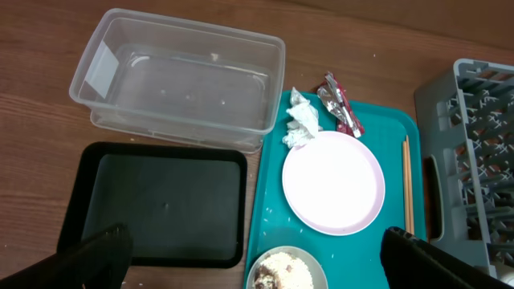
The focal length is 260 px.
Along the gripper's forward direction, how far do the fingertips have left to the pale pink plate at <332, 176>? Report lengths in cm. Format: JSON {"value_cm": 33.6}
The gripper needs to line up with the pale pink plate at <332, 176>; what side-to-side move does that take? Report lengths in cm. Format: JSON Count right as positive. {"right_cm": 13.8}
